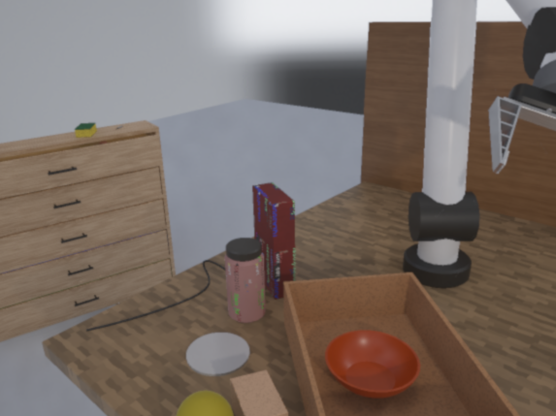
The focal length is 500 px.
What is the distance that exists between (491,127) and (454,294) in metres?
0.37

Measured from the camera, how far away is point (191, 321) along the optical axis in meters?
0.79

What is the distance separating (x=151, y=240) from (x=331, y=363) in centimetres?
170.8

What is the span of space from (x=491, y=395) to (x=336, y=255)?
0.46m

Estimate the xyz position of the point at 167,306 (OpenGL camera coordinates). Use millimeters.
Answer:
(-186, -167, -822)

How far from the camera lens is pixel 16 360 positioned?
1.89 metres

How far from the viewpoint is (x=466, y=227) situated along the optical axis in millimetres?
839

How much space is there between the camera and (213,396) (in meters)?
0.55

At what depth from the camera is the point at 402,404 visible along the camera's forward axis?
62.4 centimetres

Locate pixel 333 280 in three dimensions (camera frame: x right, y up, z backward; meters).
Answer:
(0.083, -0.111, -0.760)

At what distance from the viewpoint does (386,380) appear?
65.7 cm

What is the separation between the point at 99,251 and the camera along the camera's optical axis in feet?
6.92

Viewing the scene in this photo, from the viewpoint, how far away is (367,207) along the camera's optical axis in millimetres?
1211

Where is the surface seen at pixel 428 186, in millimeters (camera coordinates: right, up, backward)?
(253, 36, -855)

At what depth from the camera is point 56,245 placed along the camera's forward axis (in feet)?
6.54
